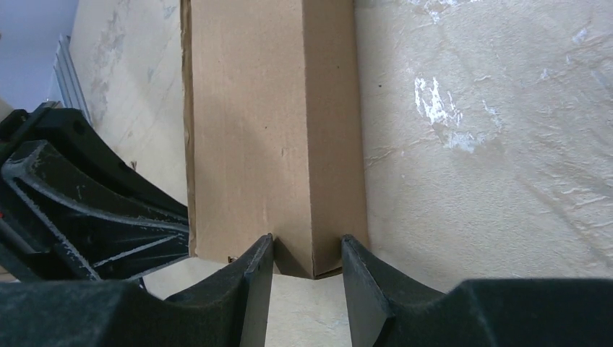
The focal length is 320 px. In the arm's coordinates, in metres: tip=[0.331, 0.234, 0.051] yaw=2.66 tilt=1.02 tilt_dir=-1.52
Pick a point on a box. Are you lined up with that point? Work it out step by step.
Box: pixel (273, 123)
Spot straight below the gripper: (308, 233)
Offset right in the image ≈ -0.013 m
Offset up in the image ≈ 0.052 m
Image right, in the arm's axes = (cos(yaw), sin(yaw)) = (cos(2.66), sin(2.66)) = (-0.886, 0.463)
Image up, in the arm's axes = (-sin(yaw), cos(yaw)) = (-0.463, -0.886)
Move = offset right × image right + offset up × image up = -0.013 × (-0.886, 0.463) + 0.052 × (-0.463, -0.886) = (-0.013, -0.052) m
New position = tip + move = (0.331, 0.234) + (-0.013, -0.052) = (0.318, 0.182) m
Length of the move = √((-0.013)² + (-0.052)²) = 0.054 m
Lined up (within 0.02 m)? 0.054 ≥ 0.02, so no
